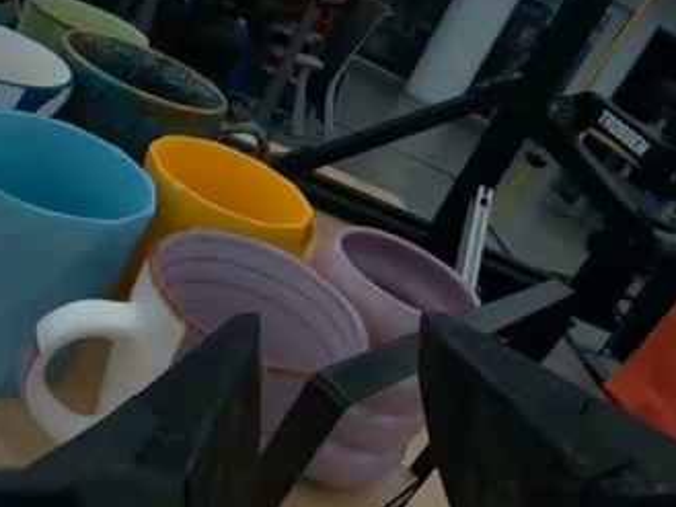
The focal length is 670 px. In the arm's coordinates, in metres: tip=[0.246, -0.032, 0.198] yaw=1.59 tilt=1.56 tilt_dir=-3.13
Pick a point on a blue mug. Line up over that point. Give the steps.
Blue mug: at (7, 247)
Spot straight below the gripper: below the image
Gap right in the image ≈ -0.086 m
Gap up in the image ≈ 0.122 m
Image right, in the arm's axes = (cos(yaw), sin(yaw)) = (cos(1.59), sin(1.59)) = (-0.019, 1.000)
Image up, in the arm's axes = (-sin(yaw), cos(yaw)) = (-1.000, -0.019)
Move = gap right * image right + gap up * image up = -0.086 * (-0.019, 1.000) + 0.122 * (-1.000, -0.019) = (-0.120, -0.088) m
Goal = tip + move = (0.246, -0.032) + (-0.120, -0.088) = (0.126, -0.120) m
Distance to move = sqrt((-0.120)^2 + (-0.088)^2) = 0.149 m
Lined up to begin with (within 0.02 m)? 0.149 >= 0.02, so no
